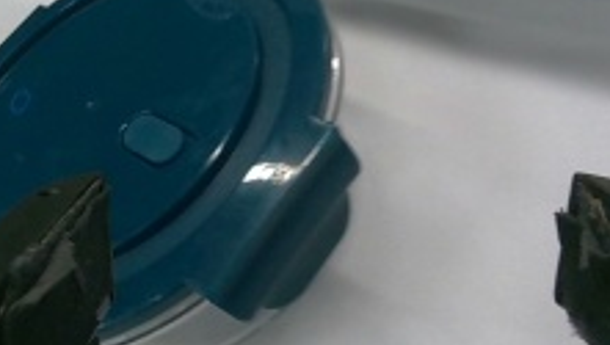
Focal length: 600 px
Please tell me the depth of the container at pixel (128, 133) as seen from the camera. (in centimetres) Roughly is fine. 16
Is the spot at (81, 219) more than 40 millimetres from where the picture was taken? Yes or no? Yes
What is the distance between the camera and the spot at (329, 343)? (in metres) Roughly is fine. 0.19
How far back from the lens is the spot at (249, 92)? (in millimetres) 156
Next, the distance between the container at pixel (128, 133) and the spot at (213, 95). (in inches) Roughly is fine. 1
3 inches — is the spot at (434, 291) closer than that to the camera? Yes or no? No
